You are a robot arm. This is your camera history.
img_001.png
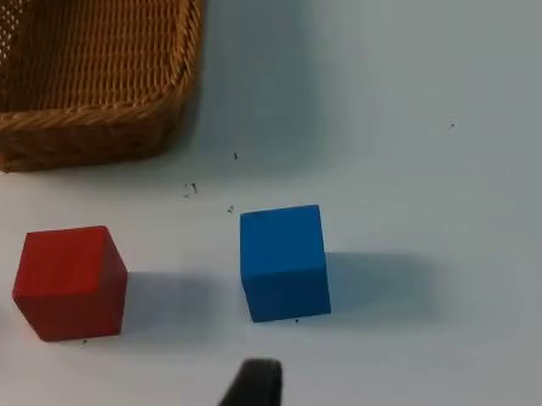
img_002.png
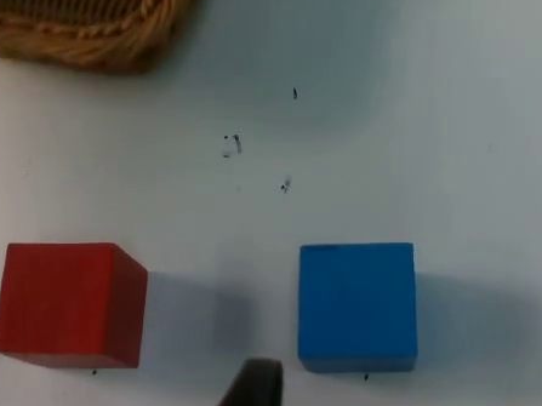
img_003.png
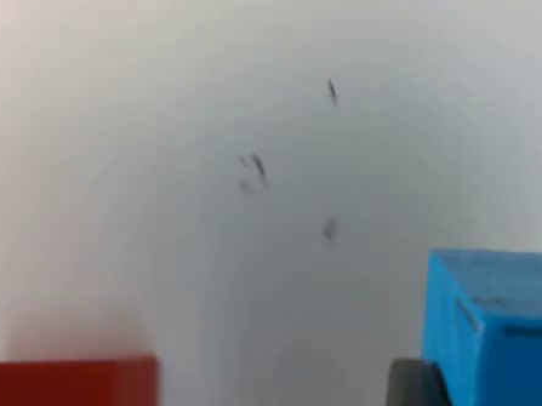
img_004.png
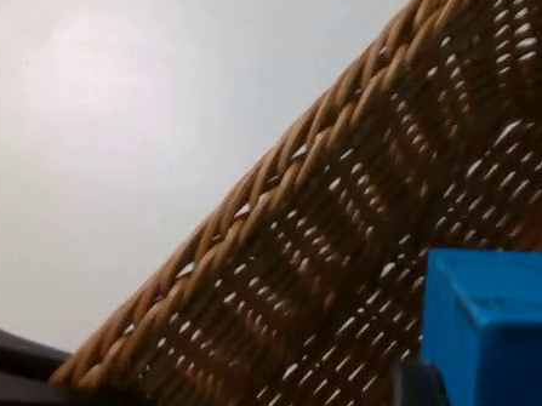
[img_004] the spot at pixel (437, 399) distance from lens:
0.100 m
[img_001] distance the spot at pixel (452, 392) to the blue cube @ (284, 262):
0.123 m
